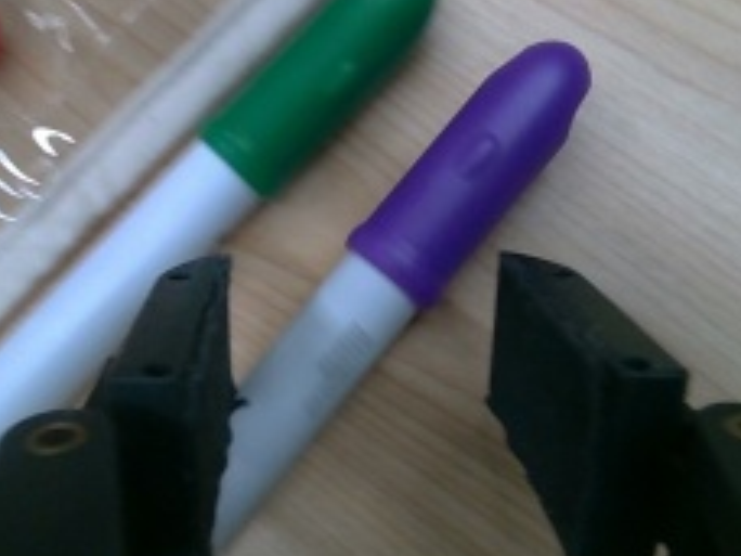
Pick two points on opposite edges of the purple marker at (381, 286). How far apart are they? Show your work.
Actual size ≈ 1.4 cm
Opposite edges: (345, 256), (415, 315)
Apparent size = sqrt((415 - 345)^2 + (315 - 256)^2) = 92 px
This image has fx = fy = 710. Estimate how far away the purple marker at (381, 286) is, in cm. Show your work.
Depth = focal length * actual size / apparent size = 710 * 1.4 / 92 = 10.8 cm
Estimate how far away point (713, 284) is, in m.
0.114
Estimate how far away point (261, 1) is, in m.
0.129
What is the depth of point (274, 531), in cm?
11.8
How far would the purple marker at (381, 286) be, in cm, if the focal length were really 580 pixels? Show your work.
Depth = focal length * actual size / apparent size = 580 * 1.4 / 92 = 8.8 cm
